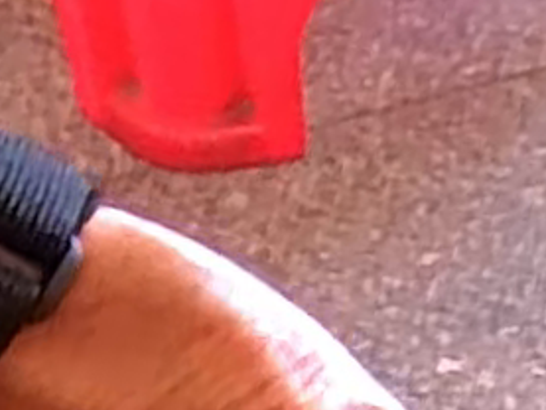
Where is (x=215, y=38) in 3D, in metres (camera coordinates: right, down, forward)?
(-0.023, -0.069, 0.581)

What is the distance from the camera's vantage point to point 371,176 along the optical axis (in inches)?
22.69

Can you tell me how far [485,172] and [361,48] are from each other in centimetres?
9.6

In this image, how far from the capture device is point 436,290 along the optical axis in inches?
20.85

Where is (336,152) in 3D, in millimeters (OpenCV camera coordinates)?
(27, -22, 590)

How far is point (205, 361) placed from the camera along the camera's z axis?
22.4 centimetres

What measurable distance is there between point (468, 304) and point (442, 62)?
0.465 ft

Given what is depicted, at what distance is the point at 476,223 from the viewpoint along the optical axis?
0.55 metres

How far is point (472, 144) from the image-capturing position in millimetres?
582

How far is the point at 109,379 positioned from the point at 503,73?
41.7cm

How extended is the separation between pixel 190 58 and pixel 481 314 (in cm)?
17.1

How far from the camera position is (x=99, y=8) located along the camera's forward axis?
0.61m

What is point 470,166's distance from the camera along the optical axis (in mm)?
572

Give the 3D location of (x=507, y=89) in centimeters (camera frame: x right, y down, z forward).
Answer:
(10.4, -5.1, 60.5)

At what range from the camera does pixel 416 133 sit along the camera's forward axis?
1.934 feet

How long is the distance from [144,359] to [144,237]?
0.02 metres

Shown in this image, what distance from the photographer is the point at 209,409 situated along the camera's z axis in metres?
0.22
